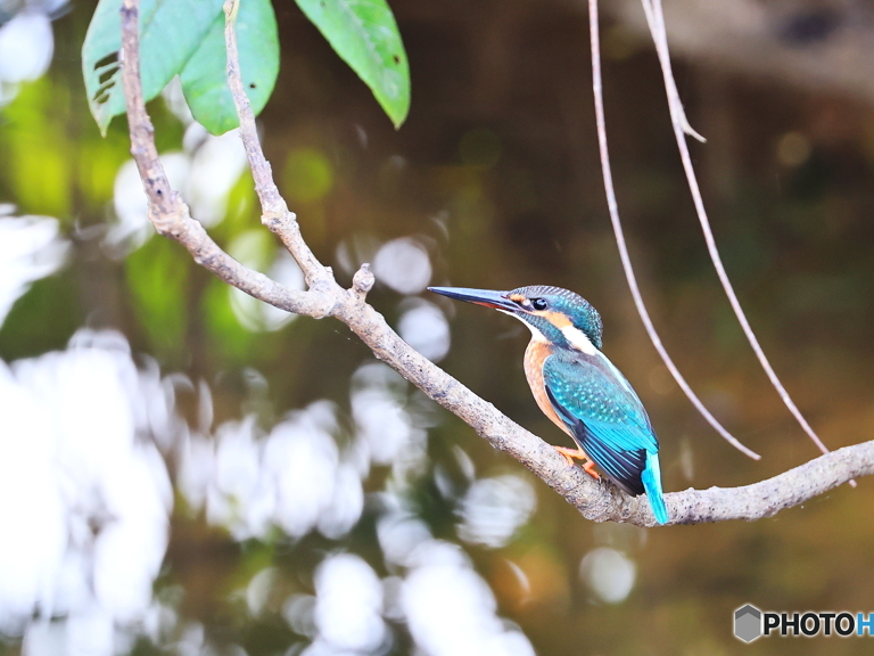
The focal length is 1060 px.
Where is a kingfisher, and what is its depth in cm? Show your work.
Pixel: (580, 385)
Edge pixels: (512, 289), (667, 521)
Apparent span = sqrt((667 - 512)^2 + (521 - 289)^2) = 279 px
Physical span: about 14.0 cm
Depth = focal length * physical span / apparent span = 1060 * 14.0 / 279 = 53.2 cm
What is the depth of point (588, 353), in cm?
55.4
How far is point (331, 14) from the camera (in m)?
0.55
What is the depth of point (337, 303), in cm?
42.6
